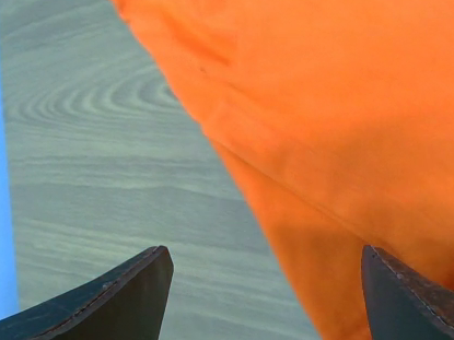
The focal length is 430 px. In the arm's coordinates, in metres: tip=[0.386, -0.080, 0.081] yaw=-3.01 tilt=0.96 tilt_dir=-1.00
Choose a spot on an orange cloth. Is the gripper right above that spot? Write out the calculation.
Orange cloth: pixel (416, 98)
Where the gripper would land: (333, 237)
Error right in the image: about 0.038 m
Error up in the image: about 0.059 m
Image right, in the arm's axes = (cos(yaw), sin(yaw)) = (cos(-3.01), sin(-3.01)) = (-0.991, -0.131)
Image up, in the arm's axes = (-sin(yaw), cos(yaw)) = (0.131, -0.991)
Move = error right * image right + error up * image up = 0.038 * (-0.991, -0.131) + 0.059 * (0.131, -0.991) = (-0.030, -0.063) m
New position = tip + move = (0.386, -0.080) + (-0.030, -0.063) = (0.356, -0.143) m
Length of the move = sqrt((-0.030)^2 + (-0.063)^2) = 0.070 m
Lined up (within 0.02 m)? 0.070 >= 0.02, so no
